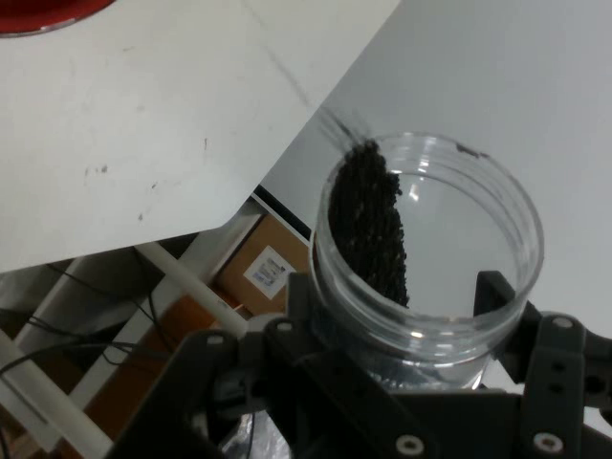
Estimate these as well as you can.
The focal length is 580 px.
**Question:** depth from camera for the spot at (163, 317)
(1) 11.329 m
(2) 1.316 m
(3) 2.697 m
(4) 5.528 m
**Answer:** (2)

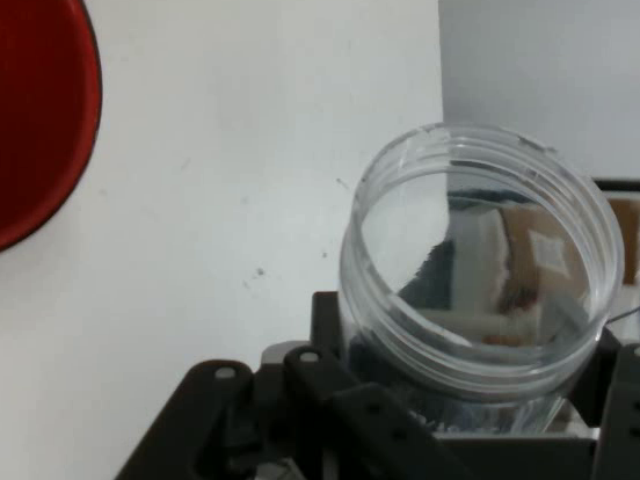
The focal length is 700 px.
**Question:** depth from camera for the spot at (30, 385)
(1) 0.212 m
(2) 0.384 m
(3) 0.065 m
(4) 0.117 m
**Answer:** (2)

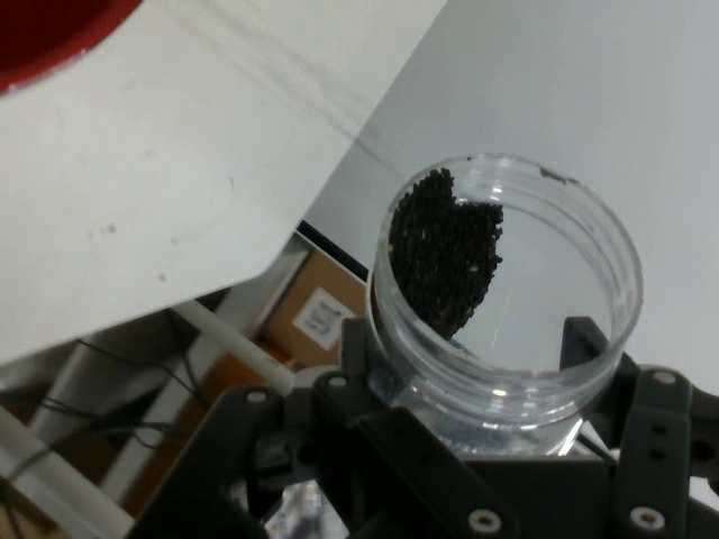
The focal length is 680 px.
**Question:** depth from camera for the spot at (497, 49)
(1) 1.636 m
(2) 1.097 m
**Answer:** (2)

